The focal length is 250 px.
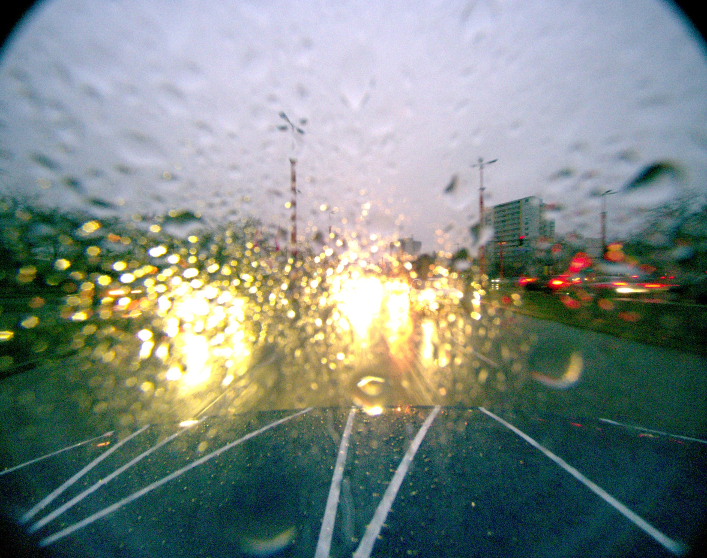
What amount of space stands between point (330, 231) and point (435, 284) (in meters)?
30.8

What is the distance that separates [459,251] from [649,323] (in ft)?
248

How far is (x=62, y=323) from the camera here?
10210 mm

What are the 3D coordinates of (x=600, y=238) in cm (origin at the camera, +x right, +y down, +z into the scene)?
(3035, -539, 3068)

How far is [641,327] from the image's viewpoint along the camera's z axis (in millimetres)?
6913

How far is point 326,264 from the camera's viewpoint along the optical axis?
236 feet

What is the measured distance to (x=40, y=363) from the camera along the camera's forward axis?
5025 mm

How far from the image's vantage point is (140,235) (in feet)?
147

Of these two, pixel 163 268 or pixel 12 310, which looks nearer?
pixel 12 310

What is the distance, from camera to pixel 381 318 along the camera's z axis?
1014cm

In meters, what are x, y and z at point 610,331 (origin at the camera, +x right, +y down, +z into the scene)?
(6.38, 1.24, 6.19)

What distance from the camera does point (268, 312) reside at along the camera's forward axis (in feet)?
41.5

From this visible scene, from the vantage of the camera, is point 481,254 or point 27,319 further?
point 481,254

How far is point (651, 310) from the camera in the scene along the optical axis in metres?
10.2

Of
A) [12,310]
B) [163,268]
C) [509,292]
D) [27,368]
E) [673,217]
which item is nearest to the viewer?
[27,368]

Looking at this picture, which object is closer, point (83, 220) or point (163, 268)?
point (83, 220)

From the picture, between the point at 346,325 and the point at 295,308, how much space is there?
15.8 feet

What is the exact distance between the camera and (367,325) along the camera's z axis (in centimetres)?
879

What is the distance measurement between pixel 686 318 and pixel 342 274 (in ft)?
184

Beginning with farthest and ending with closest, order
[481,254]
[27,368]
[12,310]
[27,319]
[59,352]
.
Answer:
[481,254] → [12,310] → [27,319] → [59,352] → [27,368]

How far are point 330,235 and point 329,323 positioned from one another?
106 ft

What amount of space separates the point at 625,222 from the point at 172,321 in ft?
145

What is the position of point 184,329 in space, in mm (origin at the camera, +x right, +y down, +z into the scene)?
(-6156, 1710, 8968)
